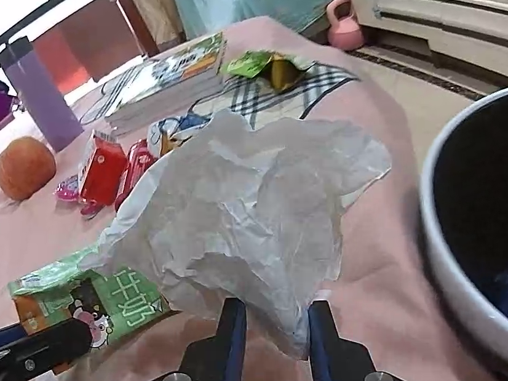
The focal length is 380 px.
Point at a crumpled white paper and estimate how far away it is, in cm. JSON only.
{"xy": [246, 215], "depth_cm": 11.7}
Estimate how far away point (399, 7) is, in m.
1.240
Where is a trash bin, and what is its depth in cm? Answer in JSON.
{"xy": [462, 282], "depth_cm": 12.4}
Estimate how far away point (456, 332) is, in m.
0.133
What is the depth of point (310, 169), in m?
0.131
